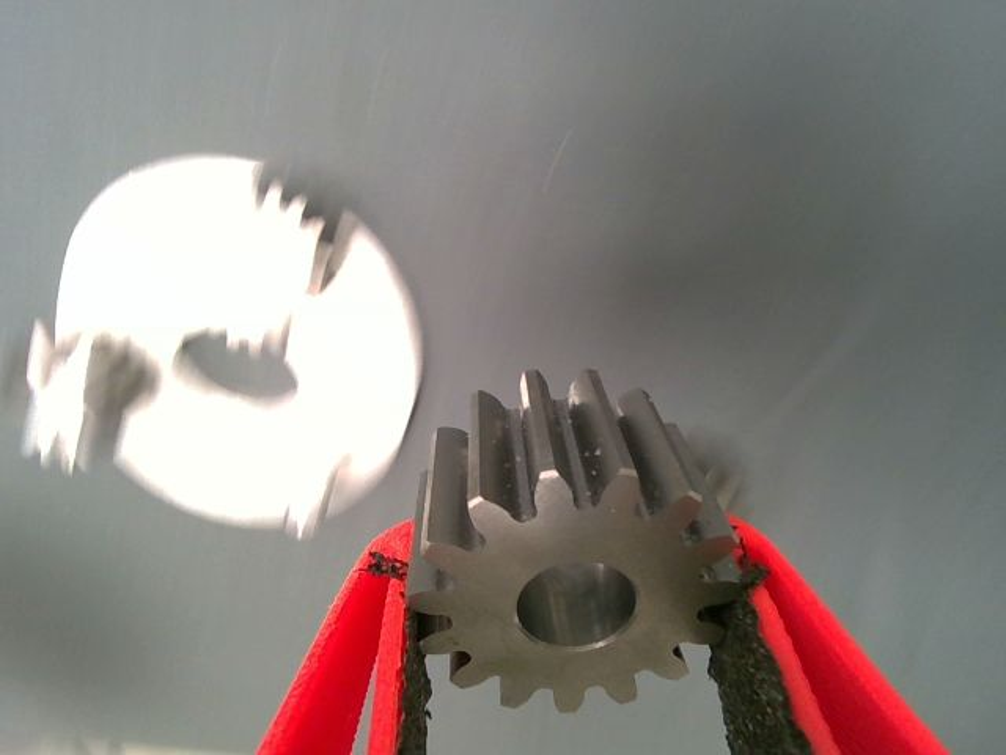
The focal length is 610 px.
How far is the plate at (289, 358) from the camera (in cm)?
21.7
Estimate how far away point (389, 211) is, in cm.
20.6
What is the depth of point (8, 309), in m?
0.221
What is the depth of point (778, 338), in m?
0.229
